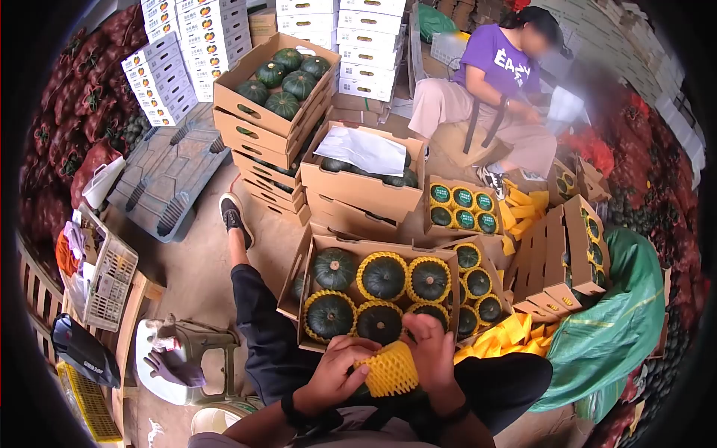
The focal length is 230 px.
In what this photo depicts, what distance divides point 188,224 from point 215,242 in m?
0.171

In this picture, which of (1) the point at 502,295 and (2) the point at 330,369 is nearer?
(2) the point at 330,369

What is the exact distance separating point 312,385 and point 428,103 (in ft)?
2.761

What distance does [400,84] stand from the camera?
1390 millimetres

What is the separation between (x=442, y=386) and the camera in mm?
267

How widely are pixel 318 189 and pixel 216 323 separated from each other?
610mm

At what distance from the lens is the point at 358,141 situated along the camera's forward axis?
693 millimetres

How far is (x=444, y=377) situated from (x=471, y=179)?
992mm

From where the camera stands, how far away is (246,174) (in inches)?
28.83

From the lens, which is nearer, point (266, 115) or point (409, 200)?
point (266, 115)

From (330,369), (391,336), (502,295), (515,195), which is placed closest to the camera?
(330,369)

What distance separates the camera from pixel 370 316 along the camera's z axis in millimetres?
472

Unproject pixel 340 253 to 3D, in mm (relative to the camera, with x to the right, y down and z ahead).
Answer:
(-58, 75, 517)

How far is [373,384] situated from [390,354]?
0.052 meters

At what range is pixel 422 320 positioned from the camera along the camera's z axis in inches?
12.95

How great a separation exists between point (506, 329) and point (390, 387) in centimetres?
69.0

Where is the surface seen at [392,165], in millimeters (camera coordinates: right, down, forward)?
(79, -162, 664)

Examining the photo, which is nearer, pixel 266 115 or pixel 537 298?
pixel 266 115

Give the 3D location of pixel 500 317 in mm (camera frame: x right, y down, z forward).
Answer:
(490, 356, 681)

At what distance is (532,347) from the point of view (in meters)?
0.595

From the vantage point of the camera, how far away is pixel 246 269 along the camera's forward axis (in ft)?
2.097

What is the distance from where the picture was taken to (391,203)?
64.8 cm

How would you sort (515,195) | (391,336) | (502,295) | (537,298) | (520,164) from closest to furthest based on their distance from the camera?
(391,336), (537,298), (502,295), (520,164), (515,195)
